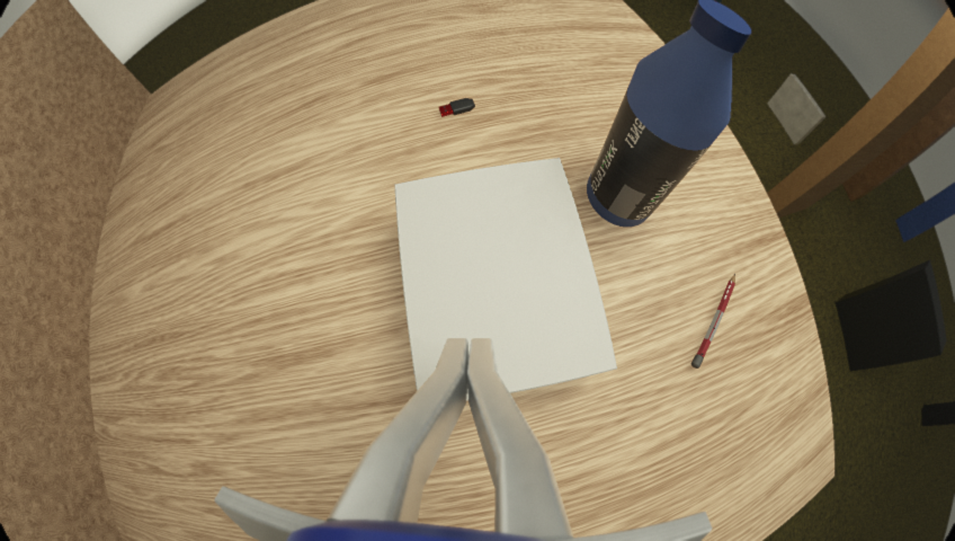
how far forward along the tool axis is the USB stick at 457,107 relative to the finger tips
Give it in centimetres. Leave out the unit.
22.7
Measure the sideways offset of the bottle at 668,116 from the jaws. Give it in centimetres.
10.1 right
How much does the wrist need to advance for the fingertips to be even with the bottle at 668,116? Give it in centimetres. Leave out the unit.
6.0
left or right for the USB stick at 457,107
left
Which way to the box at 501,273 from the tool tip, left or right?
right
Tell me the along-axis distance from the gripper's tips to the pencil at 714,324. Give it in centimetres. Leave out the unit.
9.5
